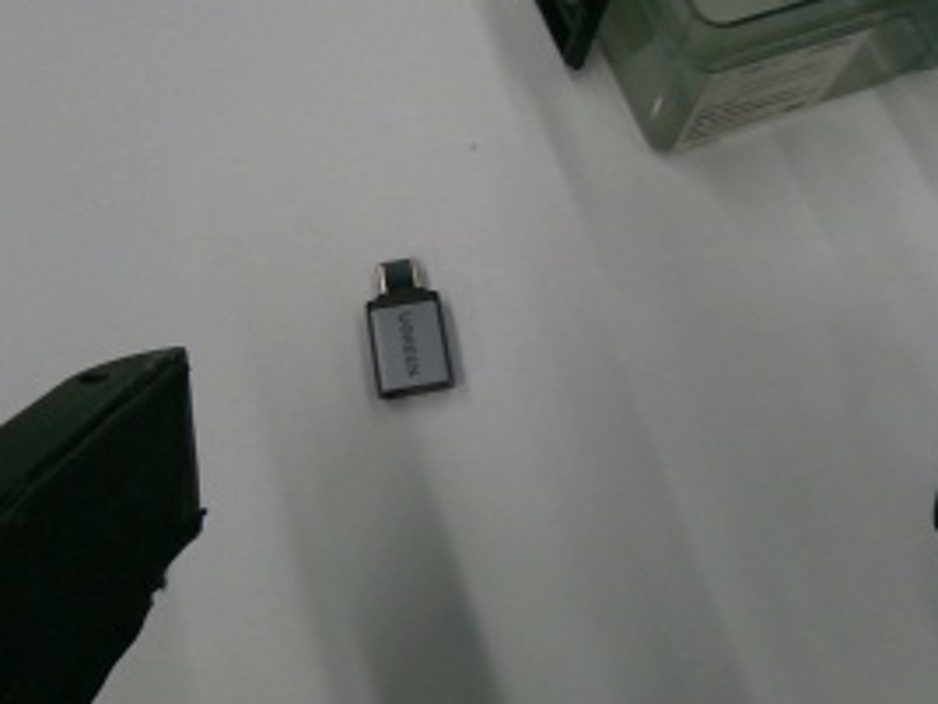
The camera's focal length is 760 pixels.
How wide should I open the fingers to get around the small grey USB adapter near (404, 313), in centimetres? 1.4 centimetres
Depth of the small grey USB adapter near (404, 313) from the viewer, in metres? 0.144 metres
